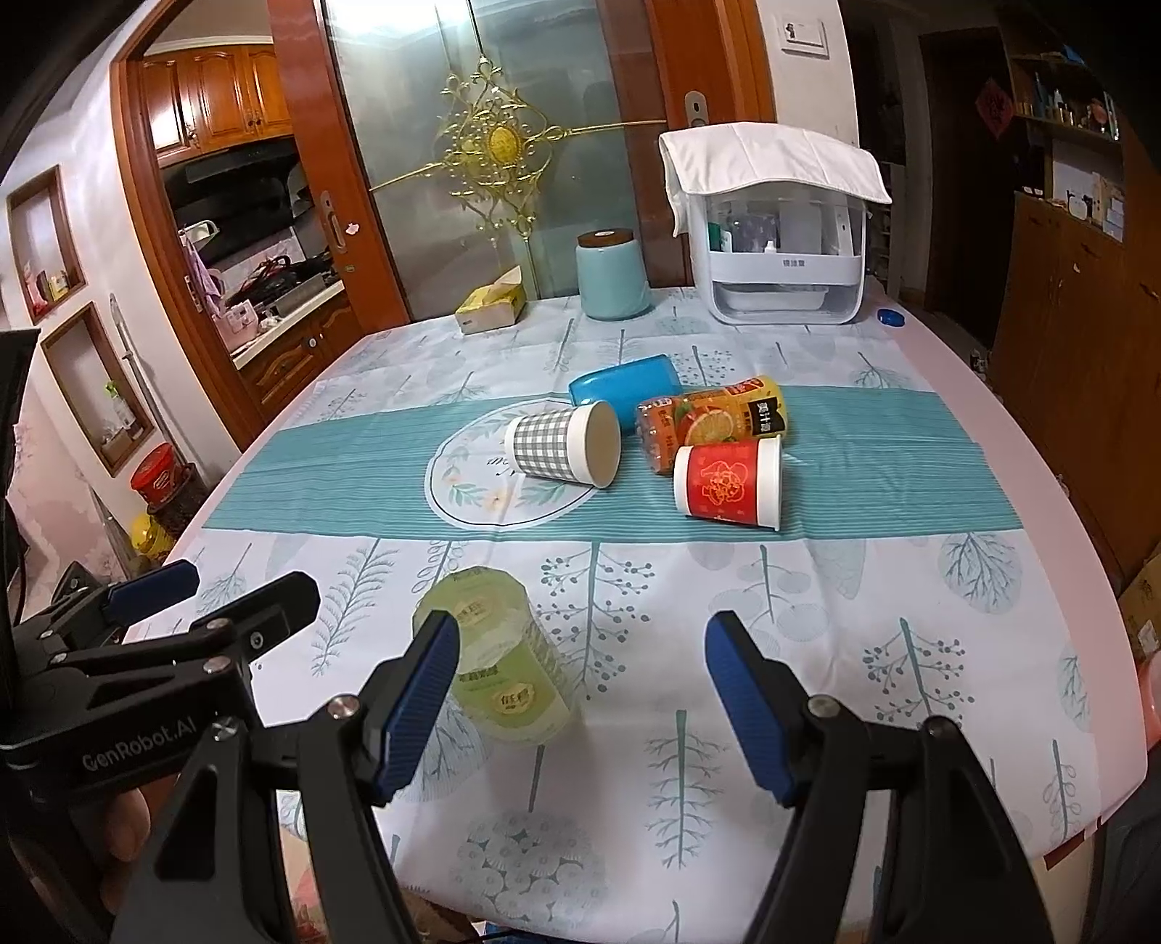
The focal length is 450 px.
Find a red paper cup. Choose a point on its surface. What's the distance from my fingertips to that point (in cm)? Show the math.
Where the fingertips would meet: at (586, 623), depth ≈ 12.9 cm
Red paper cup: at (719, 480), depth ≈ 30.0 cm
Ahead = object depth - fingertip depth = 30.0 - 12.9 = 17.1 cm
Right of the fingertips ≈ 9.4 cm
Down from the fingertips ≈ -5.1 cm
Total distance = √(ahead² + right² + down²) = √(17.1² + 9.4² + (-5.1)²) = 20.2 cm
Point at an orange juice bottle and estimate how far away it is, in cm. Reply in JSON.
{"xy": [752, 407], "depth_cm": 35.0}
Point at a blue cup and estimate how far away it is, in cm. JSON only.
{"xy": [626, 385], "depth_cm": 40.4}
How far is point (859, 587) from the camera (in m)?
0.269
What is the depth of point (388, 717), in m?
0.076
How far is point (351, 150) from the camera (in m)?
0.592
